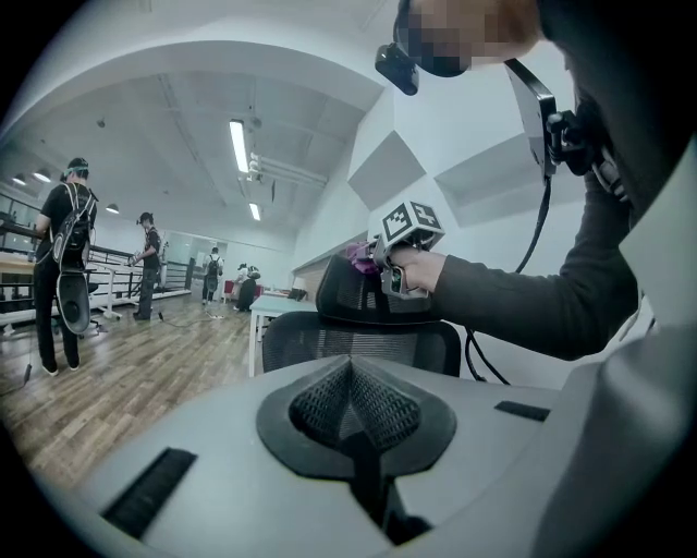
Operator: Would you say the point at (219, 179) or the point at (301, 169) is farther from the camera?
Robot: the point at (219, 179)
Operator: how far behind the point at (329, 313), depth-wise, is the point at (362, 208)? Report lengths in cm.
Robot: 86.3 centimetres
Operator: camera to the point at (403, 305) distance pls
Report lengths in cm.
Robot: 42.3 centimetres
